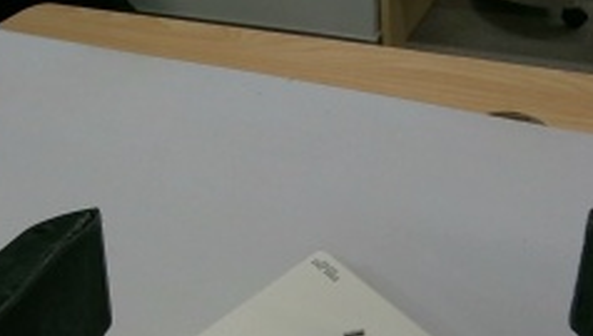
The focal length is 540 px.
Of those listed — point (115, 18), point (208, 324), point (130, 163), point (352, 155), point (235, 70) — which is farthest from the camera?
point (115, 18)

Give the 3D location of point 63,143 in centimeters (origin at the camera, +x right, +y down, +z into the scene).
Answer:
(-15.8, -1.7, 36.6)

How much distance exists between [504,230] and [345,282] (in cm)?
9.1

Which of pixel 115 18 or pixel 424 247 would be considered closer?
pixel 424 247

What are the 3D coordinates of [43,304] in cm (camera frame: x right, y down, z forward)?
(-3.4, 1.9, 7.2)

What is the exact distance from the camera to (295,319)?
20.6 cm

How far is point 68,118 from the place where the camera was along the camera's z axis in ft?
1.278

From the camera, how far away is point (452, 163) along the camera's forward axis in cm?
30.0

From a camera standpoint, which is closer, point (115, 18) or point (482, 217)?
point (482, 217)

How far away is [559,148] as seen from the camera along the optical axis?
0.977 ft

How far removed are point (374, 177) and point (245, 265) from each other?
88 millimetres

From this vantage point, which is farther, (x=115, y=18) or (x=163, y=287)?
(x=115, y=18)

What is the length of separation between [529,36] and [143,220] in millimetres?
1586

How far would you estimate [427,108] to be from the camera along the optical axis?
342 mm

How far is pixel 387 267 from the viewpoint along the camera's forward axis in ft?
0.820

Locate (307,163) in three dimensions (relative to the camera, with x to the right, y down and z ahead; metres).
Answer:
(0.006, -0.003, 0.316)

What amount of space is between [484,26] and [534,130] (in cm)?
152.1

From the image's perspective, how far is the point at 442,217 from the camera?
0.269 meters

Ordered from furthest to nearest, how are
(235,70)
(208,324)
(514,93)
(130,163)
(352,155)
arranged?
(235,70) > (514,93) > (130,163) > (352,155) > (208,324)

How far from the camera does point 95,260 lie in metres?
0.088

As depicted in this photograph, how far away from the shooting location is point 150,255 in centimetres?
27.4

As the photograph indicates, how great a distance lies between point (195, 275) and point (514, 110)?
0.236 m

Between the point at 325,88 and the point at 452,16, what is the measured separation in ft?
5.079
